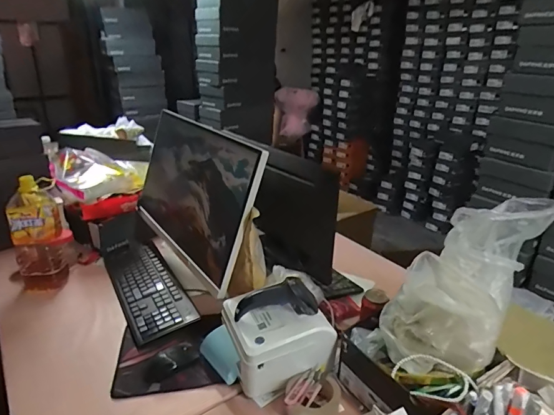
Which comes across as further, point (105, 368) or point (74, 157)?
point (74, 157)

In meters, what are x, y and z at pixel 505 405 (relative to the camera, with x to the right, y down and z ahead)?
(0.349, 0.304, 0.598)

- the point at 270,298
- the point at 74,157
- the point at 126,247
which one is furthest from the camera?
the point at 74,157

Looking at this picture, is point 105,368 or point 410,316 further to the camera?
point 105,368

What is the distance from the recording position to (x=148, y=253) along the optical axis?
1130 mm

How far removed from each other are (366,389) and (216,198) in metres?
0.534

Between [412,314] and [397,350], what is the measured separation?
0.233 feet

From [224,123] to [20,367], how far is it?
1120 millimetres

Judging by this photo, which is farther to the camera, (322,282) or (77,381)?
(322,282)

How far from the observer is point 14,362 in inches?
30.91

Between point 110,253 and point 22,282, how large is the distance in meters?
0.226

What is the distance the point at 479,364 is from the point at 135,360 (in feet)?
2.190

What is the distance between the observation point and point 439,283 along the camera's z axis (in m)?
0.708

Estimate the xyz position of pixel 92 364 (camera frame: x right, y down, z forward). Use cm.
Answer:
(-38.5, 32.8, 81.6)

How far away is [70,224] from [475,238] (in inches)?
42.16

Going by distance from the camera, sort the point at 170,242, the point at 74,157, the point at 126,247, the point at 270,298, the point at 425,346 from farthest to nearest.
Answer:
the point at 74,157
the point at 126,247
the point at 170,242
the point at 270,298
the point at 425,346

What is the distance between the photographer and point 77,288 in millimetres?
1044

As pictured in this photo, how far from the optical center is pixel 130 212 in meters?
1.175

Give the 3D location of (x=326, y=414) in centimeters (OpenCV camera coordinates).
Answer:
(8.8, 36.7, 69.2)

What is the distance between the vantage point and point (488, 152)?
938mm

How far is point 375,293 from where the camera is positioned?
2.869ft

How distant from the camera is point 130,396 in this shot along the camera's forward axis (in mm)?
735

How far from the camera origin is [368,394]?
0.732 m
